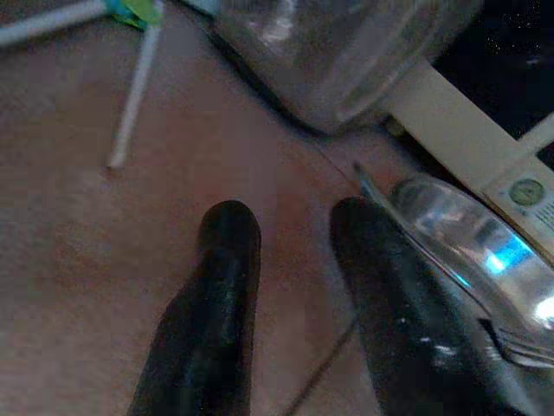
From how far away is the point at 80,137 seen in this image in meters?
0.123

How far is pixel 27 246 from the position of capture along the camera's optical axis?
92 millimetres

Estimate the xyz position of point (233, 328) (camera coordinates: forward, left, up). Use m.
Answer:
(0.060, 0.008, -0.021)

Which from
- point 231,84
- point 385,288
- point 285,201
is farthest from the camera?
point 231,84

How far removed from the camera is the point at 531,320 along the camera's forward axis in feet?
0.654

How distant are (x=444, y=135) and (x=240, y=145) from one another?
0.543 ft

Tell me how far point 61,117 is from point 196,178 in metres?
0.052

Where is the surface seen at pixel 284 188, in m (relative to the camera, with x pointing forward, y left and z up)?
(0.173, -0.003, 0.010)

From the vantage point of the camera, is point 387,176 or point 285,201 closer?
point 285,201

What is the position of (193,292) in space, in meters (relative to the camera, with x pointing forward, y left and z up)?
(0.066, 0.016, -0.016)

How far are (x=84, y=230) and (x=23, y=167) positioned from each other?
2.7 centimetres

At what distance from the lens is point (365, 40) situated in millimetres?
170

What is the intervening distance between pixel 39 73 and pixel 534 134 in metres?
0.276

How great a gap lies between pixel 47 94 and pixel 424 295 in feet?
0.458

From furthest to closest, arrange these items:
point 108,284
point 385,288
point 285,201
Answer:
1. point 285,201
2. point 108,284
3. point 385,288

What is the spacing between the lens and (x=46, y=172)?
0.108 metres

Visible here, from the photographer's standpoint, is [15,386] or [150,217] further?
[150,217]

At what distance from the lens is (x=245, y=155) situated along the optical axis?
0.563ft

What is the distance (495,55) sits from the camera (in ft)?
0.740

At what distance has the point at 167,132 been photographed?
5.89 inches

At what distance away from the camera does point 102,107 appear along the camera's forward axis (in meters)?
0.137

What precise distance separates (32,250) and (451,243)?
8.09 inches

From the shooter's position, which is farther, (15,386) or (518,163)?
(518,163)
